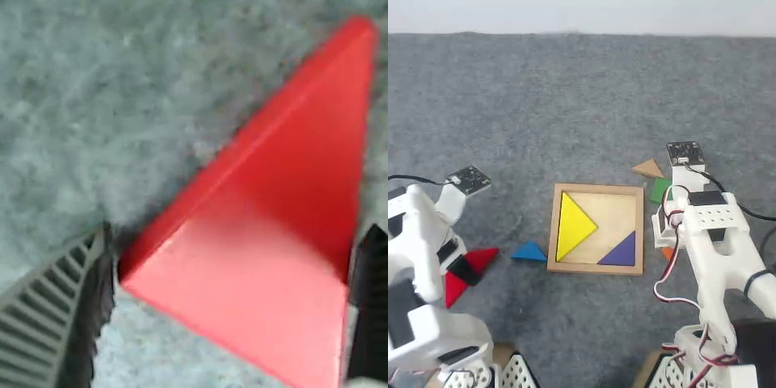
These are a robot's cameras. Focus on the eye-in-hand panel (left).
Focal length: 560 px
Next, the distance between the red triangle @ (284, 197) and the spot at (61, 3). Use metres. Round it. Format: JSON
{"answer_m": 0.05}
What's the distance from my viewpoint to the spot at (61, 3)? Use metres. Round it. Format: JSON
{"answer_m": 0.08}
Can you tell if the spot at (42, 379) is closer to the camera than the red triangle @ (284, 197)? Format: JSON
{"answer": true}
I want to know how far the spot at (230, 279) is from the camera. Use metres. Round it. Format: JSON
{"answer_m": 0.11}
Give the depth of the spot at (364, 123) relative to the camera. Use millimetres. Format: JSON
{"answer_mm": 97}
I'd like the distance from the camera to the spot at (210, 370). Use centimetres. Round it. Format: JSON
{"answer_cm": 13}
